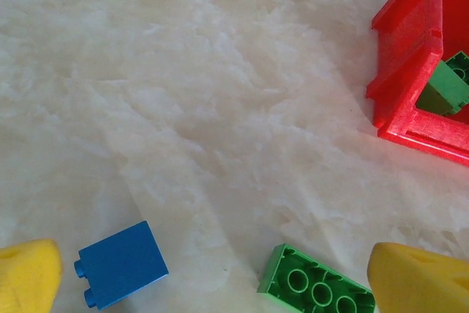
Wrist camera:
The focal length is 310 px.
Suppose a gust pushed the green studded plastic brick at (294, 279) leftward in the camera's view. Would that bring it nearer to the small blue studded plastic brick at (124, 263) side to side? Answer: Yes.
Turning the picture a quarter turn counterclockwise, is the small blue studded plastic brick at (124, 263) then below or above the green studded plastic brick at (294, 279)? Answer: Below.
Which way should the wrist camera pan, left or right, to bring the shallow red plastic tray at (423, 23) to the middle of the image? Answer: Right.
